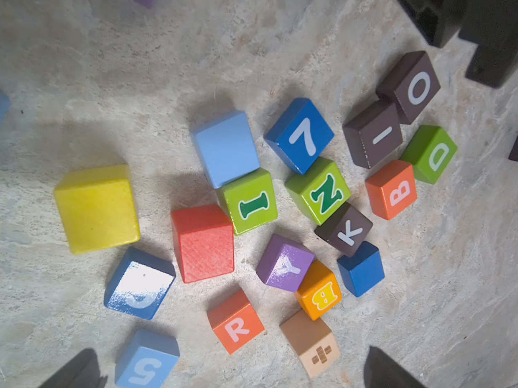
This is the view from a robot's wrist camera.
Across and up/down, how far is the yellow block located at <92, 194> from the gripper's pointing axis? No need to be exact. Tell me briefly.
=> It's 6 cm to the left and 4 cm up.
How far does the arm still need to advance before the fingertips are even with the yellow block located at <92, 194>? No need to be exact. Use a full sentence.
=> Projected onto the approach axis, the distance from the fingertips to the yellow block located at <92, 194> comes to 4 cm.
